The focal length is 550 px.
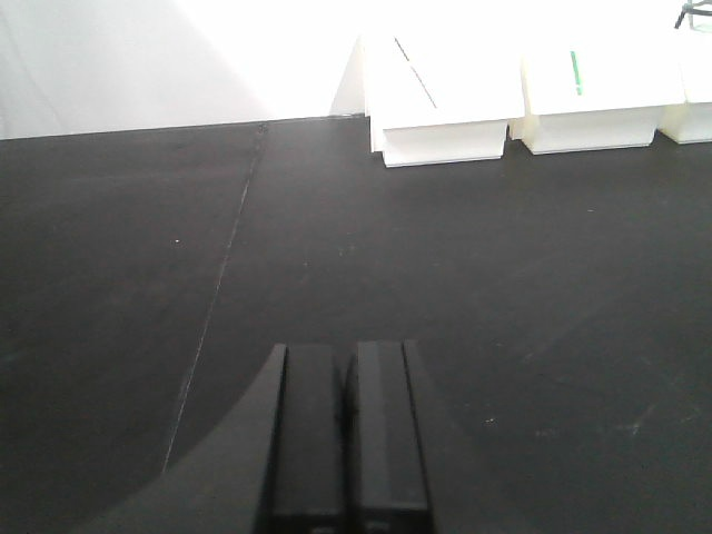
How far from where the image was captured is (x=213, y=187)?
0.597m

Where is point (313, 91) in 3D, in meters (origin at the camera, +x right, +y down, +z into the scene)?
(-0.042, -0.212, 0.775)

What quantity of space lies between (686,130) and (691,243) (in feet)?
0.717

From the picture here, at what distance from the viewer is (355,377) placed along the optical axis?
0.323ft

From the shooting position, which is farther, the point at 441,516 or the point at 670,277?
the point at 670,277

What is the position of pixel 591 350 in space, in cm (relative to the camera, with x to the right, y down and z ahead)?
(15.3, 6.7, 34.0)

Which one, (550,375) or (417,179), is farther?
(417,179)

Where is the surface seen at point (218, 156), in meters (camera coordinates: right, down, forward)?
(-0.153, -0.105, 0.677)

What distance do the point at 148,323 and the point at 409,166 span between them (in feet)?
1.091

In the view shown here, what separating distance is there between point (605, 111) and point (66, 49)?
67.1cm

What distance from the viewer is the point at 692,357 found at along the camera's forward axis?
1.079 ft

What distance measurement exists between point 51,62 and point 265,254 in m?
0.495

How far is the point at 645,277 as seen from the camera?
39.9 cm

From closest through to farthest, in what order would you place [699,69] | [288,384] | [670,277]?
[288,384] → [670,277] → [699,69]

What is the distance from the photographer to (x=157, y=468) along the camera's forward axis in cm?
28.7

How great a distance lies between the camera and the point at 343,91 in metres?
0.775

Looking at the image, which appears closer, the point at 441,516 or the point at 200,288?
the point at 441,516

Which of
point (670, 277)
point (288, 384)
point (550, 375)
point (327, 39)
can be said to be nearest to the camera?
point (288, 384)

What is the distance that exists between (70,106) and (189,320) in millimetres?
527

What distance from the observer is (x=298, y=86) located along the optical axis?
0.770 meters

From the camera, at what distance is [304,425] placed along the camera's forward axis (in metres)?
0.089

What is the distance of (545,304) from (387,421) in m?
0.325

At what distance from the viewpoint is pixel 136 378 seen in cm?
34.6
